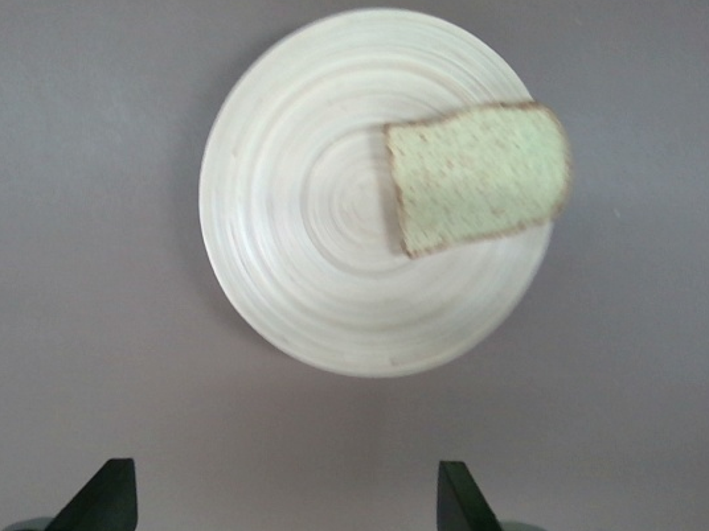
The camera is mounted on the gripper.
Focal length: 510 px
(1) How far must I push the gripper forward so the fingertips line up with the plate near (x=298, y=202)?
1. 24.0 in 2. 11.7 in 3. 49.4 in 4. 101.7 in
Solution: 2
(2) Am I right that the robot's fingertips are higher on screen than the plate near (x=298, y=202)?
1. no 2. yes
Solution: 1
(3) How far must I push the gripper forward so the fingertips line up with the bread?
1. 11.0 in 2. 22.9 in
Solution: 1
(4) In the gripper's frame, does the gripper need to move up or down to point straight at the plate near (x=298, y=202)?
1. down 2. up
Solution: 2
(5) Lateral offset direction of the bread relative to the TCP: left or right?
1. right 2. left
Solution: 1
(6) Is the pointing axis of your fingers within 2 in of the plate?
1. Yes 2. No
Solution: 2
